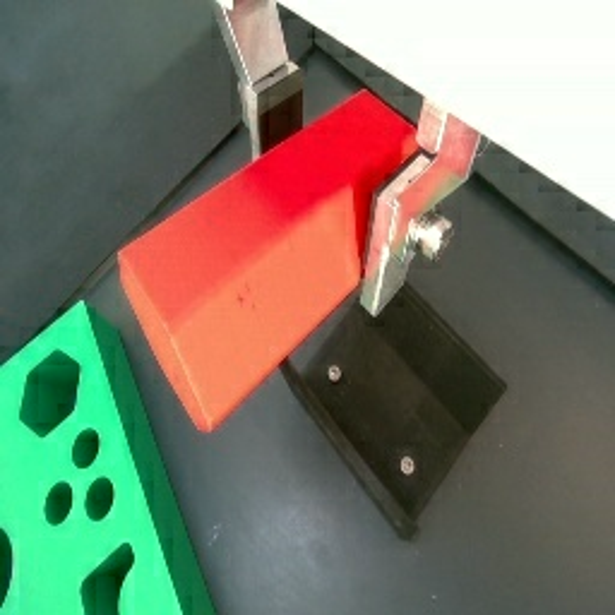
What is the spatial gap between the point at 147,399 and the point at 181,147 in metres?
0.196

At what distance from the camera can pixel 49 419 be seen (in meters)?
0.319

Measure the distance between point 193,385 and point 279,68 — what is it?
96 mm

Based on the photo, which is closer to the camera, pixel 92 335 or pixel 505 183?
pixel 92 335

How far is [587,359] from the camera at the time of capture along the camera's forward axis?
0.290m

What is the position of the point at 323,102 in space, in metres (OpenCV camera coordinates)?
(0.025, -0.172, 0.413)

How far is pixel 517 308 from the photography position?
12.20 inches

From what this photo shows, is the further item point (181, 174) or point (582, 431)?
point (181, 174)

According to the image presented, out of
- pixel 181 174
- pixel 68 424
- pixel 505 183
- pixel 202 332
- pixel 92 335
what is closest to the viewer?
pixel 202 332

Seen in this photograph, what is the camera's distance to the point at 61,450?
0.279 metres

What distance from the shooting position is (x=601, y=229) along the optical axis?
0.295m

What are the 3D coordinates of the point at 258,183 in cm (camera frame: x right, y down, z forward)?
(-1.3, -3.0, 11.9)

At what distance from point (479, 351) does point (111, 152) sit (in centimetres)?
36.5

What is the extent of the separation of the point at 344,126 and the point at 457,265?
0.754 ft

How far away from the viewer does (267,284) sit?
107mm

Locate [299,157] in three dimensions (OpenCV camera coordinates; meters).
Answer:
(0.000, -0.039, 0.126)

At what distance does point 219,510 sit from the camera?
0.974 ft

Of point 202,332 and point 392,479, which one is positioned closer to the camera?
point 202,332

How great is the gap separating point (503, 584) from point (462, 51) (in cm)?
27.6

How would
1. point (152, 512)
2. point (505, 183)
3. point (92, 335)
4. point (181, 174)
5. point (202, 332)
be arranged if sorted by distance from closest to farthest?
point (202, 332) < point (152, 512) < point (92, 335) < point (505, 183) < point (181, 174)

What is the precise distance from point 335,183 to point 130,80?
0.329 meters

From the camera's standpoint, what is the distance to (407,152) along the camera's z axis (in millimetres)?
136

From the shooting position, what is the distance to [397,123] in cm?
14.0
